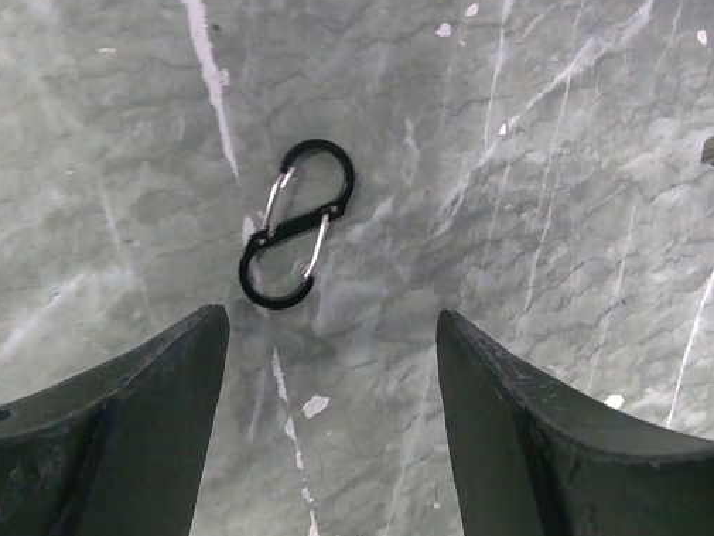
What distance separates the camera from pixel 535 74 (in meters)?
0.173

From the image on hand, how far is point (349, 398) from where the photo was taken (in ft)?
0.588

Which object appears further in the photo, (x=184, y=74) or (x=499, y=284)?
(x=499, y=284)

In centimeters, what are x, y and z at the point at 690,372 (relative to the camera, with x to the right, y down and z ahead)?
(12.8, 4.0, 21.2)

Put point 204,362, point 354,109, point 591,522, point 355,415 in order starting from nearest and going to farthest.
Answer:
point 591,522 < point 204,362 < point 354,109 < point 355,415

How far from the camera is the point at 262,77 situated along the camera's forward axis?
15.3cm

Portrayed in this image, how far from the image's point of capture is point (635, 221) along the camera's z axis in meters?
0.192

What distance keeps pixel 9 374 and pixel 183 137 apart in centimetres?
8.2

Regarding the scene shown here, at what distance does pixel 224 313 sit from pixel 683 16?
0.579 feet

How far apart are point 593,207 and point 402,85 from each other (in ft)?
0.257

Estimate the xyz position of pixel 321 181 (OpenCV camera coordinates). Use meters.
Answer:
(-0.010, -0.026, 0.163)

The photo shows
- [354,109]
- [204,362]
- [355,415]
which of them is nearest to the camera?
[204,362]

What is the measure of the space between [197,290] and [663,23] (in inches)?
6.80

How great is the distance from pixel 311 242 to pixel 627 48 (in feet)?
0.396

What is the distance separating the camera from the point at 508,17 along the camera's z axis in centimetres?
16.7

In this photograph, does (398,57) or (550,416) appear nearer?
(550,416)

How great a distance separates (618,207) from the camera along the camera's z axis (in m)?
0.189

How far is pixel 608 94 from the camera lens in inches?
7.09

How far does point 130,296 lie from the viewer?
157mm

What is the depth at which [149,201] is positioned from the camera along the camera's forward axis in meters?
0.153

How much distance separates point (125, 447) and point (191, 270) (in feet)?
0.250

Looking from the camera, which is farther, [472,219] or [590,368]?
[590,368]

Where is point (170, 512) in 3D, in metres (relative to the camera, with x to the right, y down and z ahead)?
(-0.038, 0.050, 0.113)
